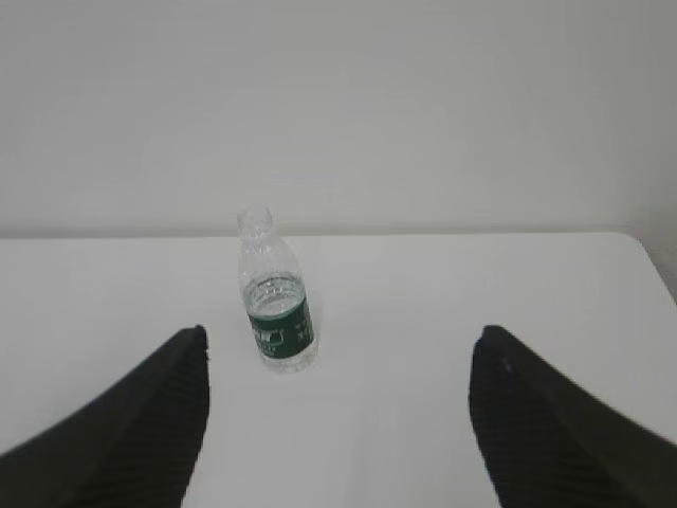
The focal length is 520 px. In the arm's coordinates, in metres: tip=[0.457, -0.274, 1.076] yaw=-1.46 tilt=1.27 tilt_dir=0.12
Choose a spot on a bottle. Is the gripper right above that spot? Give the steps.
Bottle: pixel (271, 283)
Going straight down, the gripper lands: below the image
Gap right in the image ≈ -0.059 m
Gap up in the image ≈ 0.249 m
Image right, in the arm's axes = (cos(yaw), sin(yaw)) = (cos(-1.46), sin(-1.46)) = (0.111, -0.994)
Image up, in the arm's axes = (-sin(yaw), cos(yaw)) = (0.994, 0.111)
Move = gap right × image right + gap up × image up = -0.059 × (0.111, -0.994) + 0.249 × (0.994, 0.111) = (0.241, 0.086) m
Target = tip + move = (0.457, -0.274) + (0.241, 0.086) = (0.698, -0.188) m
Length of the move = √(0.241² + 0.086²) = 0.256 m
Lined up (within 0.02 m)? 0.256 ≥ 0.02, so no
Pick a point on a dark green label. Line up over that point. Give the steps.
Dark green label: pixel (286, 336)
Going straight down, the gripper lands: below the image
Gap right in the image ≈ -0.050 m
Gap up in the image ≈ 0.232 m
Image right, in the arm's axes = (cos(yaw), sin(yaw)) = (cos(-1.46), sin(-1.46)) = (0.111, -0.994)
Image up, in the arm's axes = (-sin(yaw), cos(yaw)) = (0.994, 0.111)
Move = gap right × image right + gap up × image up = -0.050 × (0.111, -0.994) + 0.232 × (0.994, 0.111) = (0.225, 0.075) m
Target = tip + move = (0.457, -0.274) + (0.225, 0.075) = (0.682, -0.199) m
Length of the move = √(0.225² + 0.075²) = 0.237 m
Already lined up (within 0.02 m)? 0.237 ≥ 0.02, so no
